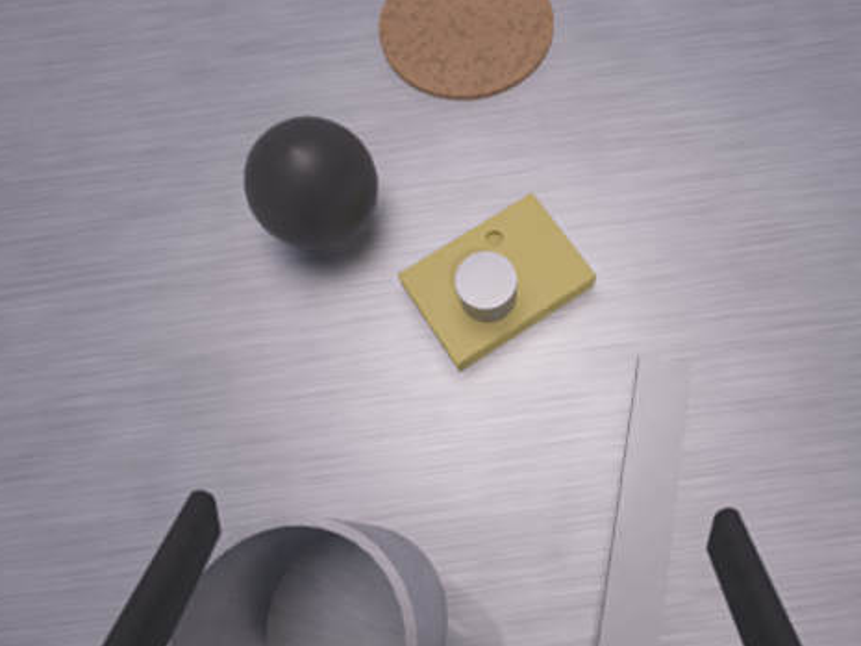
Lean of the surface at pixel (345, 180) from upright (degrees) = 39
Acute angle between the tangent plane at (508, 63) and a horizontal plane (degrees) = 0
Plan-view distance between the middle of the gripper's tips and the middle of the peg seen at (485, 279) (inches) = 3.9
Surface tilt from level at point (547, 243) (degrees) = 0
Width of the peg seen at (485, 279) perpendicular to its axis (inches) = 1.0
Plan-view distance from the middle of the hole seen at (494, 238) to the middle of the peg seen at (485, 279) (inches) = 1.1
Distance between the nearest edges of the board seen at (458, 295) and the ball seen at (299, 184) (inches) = 1.0
